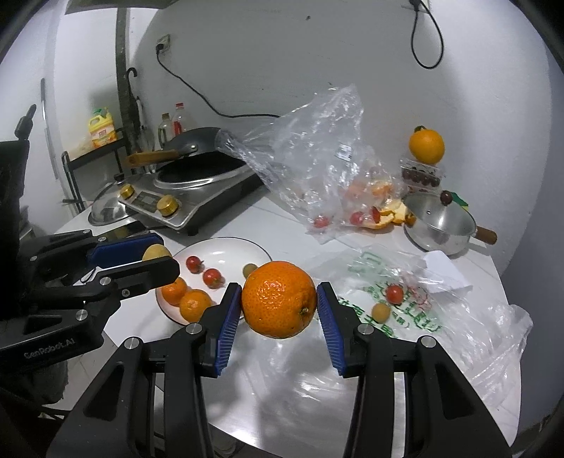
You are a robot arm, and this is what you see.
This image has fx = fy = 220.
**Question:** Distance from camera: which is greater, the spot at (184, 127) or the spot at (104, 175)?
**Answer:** The spot at (104, 175)

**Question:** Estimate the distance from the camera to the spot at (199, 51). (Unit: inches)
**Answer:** About 23.2 inches

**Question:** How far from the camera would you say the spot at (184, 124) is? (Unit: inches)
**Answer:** About 28.6 inches

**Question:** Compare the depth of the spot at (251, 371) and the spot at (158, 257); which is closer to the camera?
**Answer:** The spot at (158, 257)

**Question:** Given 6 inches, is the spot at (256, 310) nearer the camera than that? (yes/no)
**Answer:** Yes

